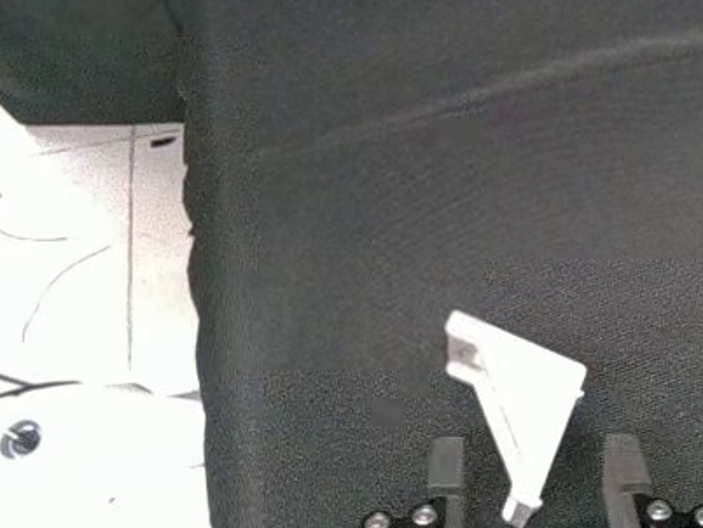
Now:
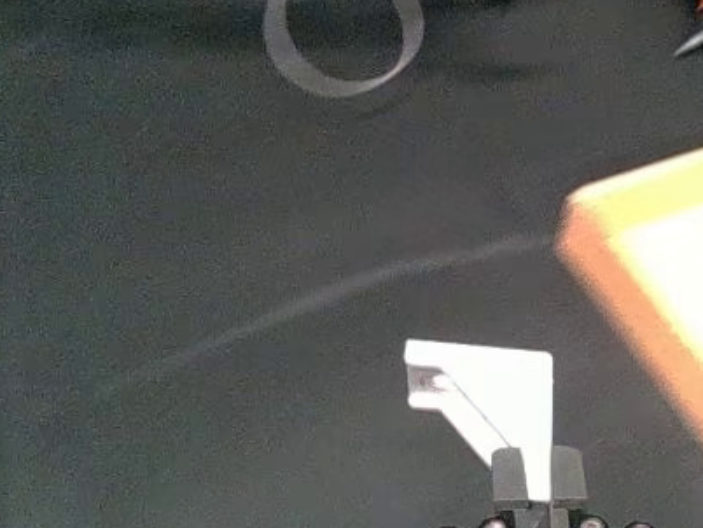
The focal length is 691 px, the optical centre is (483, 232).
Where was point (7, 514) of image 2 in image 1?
[219, 265]
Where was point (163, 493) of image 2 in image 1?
[378, 263]
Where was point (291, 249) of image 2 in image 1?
[510, 15]
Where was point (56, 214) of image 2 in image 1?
out of view
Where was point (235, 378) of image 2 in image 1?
[452, 150]
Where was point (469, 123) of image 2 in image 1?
out of view
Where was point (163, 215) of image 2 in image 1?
out of view
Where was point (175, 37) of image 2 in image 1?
out of view
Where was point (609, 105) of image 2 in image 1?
out of view
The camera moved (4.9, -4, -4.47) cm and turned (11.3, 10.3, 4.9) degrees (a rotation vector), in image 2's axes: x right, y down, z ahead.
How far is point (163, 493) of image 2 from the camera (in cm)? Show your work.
Same point in image 1: (378, 263)
Lens distortion: small
Corrected for the turn = (378, 263) rotated by (-11.3, -10.3, -4.9) degrees = (250, 423)
Disparity in x = 250 - 163 = 87 px
Pixels from centre = 250 - 483 = -233 px
Depth = (focal length * move right - pixels from centre * move ahead) / disparity = (691 * 4.9 - (-233) * (-4.47)) / 87 = (3385.9 - 1041.51) / 87 = 2344.39 / 87 = 26.9 cm
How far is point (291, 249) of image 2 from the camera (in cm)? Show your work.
Same point in image 1: (510, 15)
Lens distortion: small
Corrected for the turn = (510, 15) rotated by (-11.3, -10.3, -4.9) degrees = (374, 160)
Disparity in y = 160 - 249 = -89 px
Pixels from centre = 160 - 232 = -72 px
Depth = (focal length * move down - pixels from centre * move ahead) / disparity = (691 * (-4) - (-72) * (-4.47)) / (-89) = (-2764 - 321.84) / (-89) = -3085.84 / (-89) = 34.7 cm
